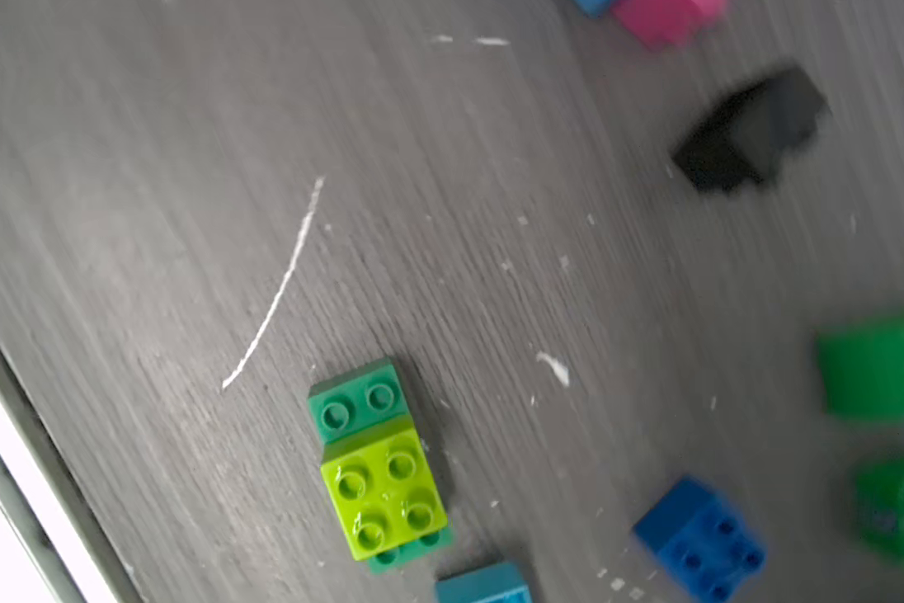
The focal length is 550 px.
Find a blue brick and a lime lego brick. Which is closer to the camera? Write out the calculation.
Blue brick: pixel (691, 529), depth ≈ 20.1 cm
Lime lego brick: pixel (378, 478), depth ≈ 17.1 cm
Compare the depths: 17.1 < 20.1
Answer: lime lego brick
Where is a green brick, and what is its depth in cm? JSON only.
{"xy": [900, 368], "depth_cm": 19.9}
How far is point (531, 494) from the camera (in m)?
0.215
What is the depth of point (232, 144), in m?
0.194
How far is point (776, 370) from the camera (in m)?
0.216
